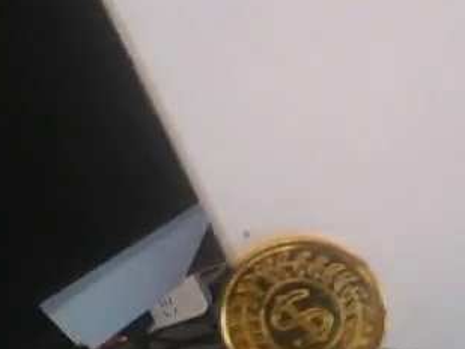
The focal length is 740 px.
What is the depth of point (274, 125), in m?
0.145
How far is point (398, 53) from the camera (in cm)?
14.0
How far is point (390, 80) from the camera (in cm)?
14.1
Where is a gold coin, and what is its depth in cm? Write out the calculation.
Position in the image: (301, 315)
Edges: (220, 315), (385, 315)
Apparent span = 385 − 220 = 165 px
Physical span ≈ 3.3 cm
Distance from the camera = focal length × physical span / apparent span = 740 × 3.3 / 165 = 14.8 cm
